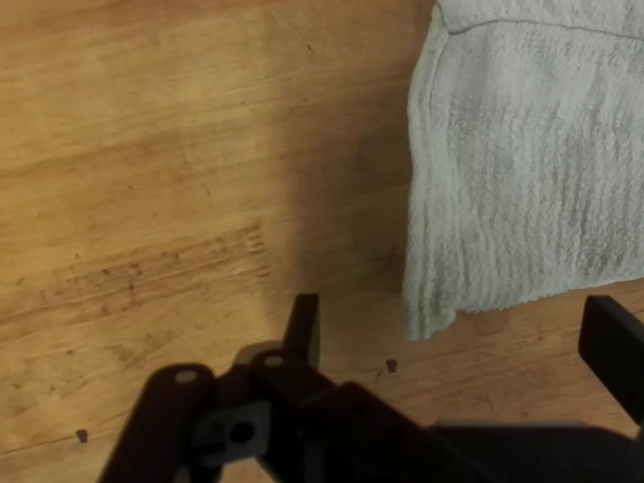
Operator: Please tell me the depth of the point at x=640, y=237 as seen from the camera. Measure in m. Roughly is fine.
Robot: 0.17 m
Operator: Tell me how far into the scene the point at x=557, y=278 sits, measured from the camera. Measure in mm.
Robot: 172 mm
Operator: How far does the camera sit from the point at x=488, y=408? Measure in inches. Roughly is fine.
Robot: 8 in
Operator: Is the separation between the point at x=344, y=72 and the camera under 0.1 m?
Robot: No
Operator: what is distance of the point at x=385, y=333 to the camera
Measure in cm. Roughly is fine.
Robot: 21 cm
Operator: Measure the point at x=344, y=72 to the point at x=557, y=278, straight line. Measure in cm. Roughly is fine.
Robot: 11 cm
